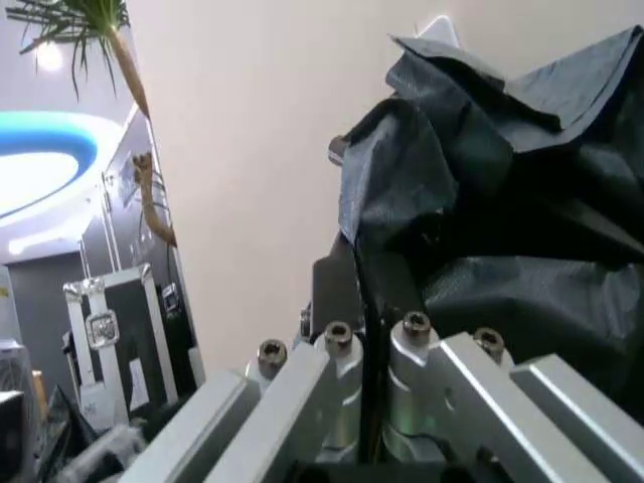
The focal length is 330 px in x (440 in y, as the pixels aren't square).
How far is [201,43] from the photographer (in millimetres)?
575

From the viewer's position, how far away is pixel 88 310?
934mm

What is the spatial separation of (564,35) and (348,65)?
8.10 inches

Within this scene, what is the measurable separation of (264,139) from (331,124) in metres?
0.13

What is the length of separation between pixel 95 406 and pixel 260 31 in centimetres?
90.6

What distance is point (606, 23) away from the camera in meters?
0.23

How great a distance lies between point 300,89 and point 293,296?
0.717ft

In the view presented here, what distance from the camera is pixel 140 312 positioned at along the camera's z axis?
3.350 feet

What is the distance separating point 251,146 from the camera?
51.6 centimetres

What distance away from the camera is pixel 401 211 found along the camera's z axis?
13.0cm

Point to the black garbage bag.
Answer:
(473, 201)

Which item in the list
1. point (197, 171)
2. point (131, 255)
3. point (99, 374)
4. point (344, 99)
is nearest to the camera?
point (344, 99)

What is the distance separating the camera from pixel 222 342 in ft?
2.08

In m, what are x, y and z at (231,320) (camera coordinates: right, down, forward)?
(-0.161, 0.106, 0.607)

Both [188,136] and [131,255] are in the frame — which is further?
[131,255]

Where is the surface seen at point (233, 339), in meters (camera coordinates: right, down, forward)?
(-0.158, 0.133, 0.608)

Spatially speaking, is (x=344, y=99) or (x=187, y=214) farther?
(x=187, y=214)

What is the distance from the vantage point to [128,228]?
5.254 feet
